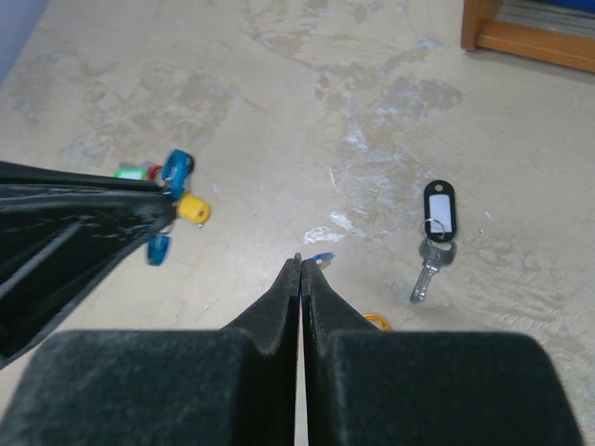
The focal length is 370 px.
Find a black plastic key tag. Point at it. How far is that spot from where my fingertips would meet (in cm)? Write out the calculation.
Where the fingertips would meet: pixel (300, 266), depth ≈ 15.0 cm
Black plastic key tag: pixel (439, 192), depth ≈ 27.4 cm
Ahead = object depth - fingertip depth = 27.4 - 15.0 = 12.4 cm
Right of the fingertips ≈ 10.3 cm
Down from the fingertips ≈ -4.2 cm
Total distance = √(ahead² + right² + down²) = √(12.4² + 10.3² + (-4.2)²) = 16.7 cm
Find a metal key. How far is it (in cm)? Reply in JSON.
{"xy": [437, 257], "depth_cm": 26.4}
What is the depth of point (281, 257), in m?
0.31
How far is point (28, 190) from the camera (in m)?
0.12
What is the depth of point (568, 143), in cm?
25.5
